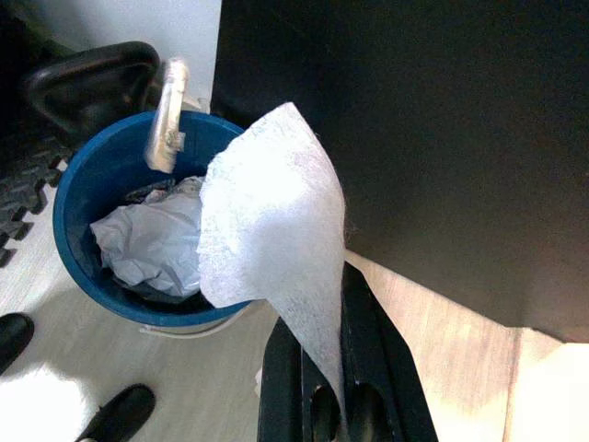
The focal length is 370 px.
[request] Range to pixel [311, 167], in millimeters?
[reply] 82 millimeters
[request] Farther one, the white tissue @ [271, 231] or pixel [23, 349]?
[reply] pixel [23, 349]
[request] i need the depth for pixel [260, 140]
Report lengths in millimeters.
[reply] 88 millimeters
